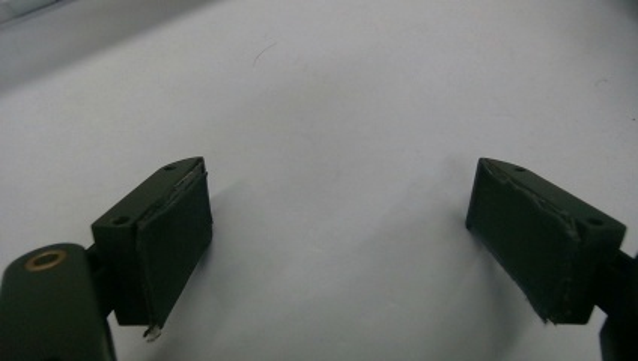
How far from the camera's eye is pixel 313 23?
0.461 ft

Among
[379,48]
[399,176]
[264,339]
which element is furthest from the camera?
[379,48]

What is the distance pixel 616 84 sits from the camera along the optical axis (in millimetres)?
129

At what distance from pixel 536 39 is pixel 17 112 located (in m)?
0.208

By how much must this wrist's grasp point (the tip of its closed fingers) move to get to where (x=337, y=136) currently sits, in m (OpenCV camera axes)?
(-0.003, -0.022, 0.003)

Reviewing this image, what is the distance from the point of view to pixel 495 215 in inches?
3.21

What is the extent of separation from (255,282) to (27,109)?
0.108 metres

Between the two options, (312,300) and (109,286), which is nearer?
(109,286)

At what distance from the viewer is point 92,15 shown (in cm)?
14.1

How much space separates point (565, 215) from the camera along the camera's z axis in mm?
63

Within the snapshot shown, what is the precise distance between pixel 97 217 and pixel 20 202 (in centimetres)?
2.7

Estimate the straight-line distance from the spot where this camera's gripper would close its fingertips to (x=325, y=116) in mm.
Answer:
32

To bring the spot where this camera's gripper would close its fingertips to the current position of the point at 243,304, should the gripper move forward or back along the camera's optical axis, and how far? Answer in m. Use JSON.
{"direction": "back", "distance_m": 0.021}

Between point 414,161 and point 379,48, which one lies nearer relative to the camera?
point 414,161

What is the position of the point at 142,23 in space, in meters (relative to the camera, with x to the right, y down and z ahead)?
(-0.075, -0.067, 0.139)

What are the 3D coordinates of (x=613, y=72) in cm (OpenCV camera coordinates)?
(12.0, -4.3, 13.1)

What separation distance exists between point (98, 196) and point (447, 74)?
0.439 ft

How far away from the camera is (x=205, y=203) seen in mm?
88

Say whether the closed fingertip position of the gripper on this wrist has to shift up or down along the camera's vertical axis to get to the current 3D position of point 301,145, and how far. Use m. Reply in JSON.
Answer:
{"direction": "up", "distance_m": 0.019}

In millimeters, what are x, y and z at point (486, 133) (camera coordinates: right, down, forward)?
(61, -17, 118)

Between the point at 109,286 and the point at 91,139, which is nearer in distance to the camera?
the point at 109,286

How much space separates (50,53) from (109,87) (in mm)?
34

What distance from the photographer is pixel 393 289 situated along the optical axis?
0.094 meters

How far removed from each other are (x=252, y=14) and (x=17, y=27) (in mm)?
98

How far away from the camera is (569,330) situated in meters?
0.083

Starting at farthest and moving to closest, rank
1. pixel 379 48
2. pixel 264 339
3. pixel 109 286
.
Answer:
pixel 379 48, pixel 264 339, pixel 109 286

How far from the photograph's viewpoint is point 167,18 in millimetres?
141
